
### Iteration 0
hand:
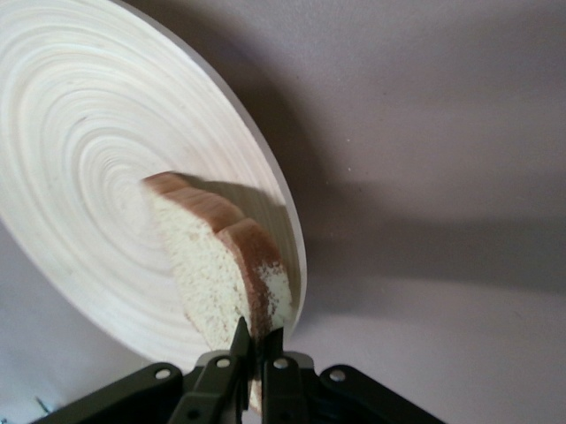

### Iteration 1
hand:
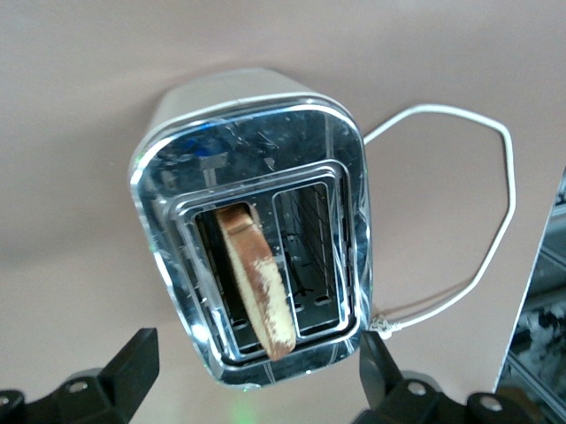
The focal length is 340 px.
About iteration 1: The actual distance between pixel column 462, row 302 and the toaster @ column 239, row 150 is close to 56.8cm.
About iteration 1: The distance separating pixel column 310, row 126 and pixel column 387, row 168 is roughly 26.4cm.
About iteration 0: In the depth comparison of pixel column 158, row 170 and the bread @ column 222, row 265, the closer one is the bread @ column 222, row 265.
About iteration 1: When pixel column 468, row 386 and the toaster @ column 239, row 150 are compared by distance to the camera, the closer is the toaster @ column 239, row 150.
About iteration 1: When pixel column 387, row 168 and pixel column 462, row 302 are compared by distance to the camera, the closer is pixel column 387, row 168.
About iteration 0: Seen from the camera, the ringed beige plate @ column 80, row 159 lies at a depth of 26.9cm.
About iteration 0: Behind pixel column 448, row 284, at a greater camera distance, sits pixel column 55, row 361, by 37.0cm.
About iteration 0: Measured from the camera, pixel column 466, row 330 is 21.4cm away.
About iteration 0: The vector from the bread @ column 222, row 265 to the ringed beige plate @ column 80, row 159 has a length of 19.2cm.
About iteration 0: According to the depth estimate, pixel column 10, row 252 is 43.7cm from the camera.
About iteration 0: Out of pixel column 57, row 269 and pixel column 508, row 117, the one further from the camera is pixel column 57, row 269.
